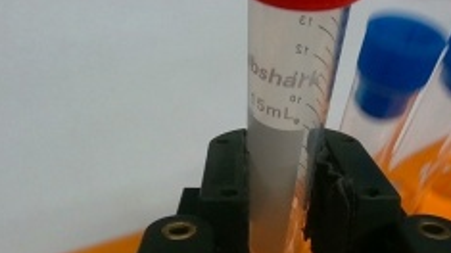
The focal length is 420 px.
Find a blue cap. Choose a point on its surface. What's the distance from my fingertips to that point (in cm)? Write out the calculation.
Where the fingertips would meet: at (277, 179), depth ≈ 11.4 cm
Blue cap: at (403, 43), depth ≈ 7.8 cm
Ahead = object depth - fingertip depth = 7.8 - 11.4 = -3.6 cm
Right of the fingertips ≈ 2.1 cm
Down from the fingertips ≈ -2.8 cm
Straight-line distance = sqrt(ahead^2 + right^2 + down^2) = sqrt((-3.6)^2 + 2.1^2 + (-2.8)^2) = 5.0 cm
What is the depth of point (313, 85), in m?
0.065
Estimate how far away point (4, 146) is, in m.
0.204
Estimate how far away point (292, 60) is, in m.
0.060
